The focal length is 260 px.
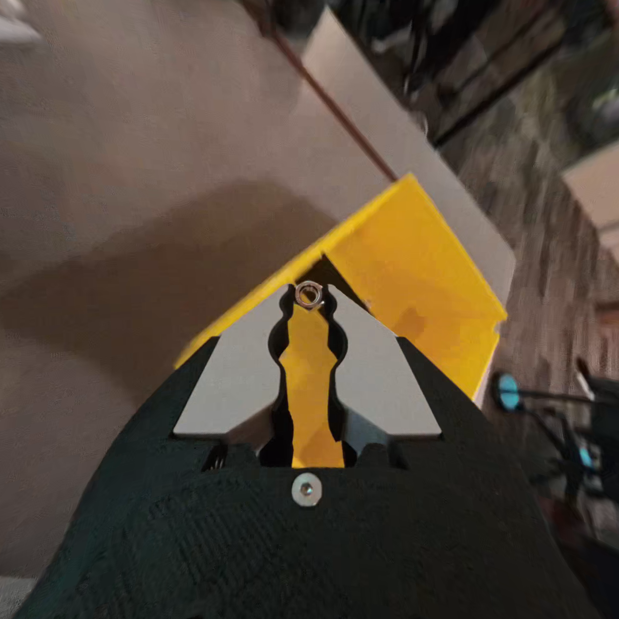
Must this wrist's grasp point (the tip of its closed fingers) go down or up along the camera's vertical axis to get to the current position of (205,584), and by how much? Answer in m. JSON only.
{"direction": "down", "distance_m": 0.055}

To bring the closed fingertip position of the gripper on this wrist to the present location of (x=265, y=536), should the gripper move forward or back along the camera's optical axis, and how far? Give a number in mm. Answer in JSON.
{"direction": "back", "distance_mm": 109}

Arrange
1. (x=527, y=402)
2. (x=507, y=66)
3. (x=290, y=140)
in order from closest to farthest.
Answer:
(x=290, y=140)
(x=527, y=402)
(x=507, y=66)

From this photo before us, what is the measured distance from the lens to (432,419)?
2.64 inches

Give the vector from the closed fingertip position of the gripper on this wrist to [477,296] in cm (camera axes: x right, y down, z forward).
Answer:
(20.6, -0.3, 16.4)

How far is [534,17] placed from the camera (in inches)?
60.87

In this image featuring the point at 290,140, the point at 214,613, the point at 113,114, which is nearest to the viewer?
the point at 214,613

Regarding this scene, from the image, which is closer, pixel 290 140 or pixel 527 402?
pixel 290 140

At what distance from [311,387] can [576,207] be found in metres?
4.343

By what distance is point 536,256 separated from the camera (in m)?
2.226

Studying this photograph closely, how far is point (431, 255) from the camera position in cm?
32.0

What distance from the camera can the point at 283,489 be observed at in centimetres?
5.0

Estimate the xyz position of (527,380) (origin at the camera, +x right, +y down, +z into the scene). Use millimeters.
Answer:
(1474, 482, 1753)

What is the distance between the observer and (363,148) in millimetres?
415

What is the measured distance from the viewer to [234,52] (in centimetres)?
33.2

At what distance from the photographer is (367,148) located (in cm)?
42.0

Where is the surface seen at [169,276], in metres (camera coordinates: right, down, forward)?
(-0.131, -0.031, 0.243)

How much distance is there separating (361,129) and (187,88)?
263 millimetres

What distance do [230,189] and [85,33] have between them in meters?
0.189

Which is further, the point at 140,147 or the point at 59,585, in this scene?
the point at 140,147

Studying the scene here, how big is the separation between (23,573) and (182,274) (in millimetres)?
228

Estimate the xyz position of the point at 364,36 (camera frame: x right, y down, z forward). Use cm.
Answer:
(35.2, -175.5, 167.2)

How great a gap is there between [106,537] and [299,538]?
35 millimetres

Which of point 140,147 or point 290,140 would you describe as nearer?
point 140,147

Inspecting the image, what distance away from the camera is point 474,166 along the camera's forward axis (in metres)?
2.030

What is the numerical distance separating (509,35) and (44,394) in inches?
163.94

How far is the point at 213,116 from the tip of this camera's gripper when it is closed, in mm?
278
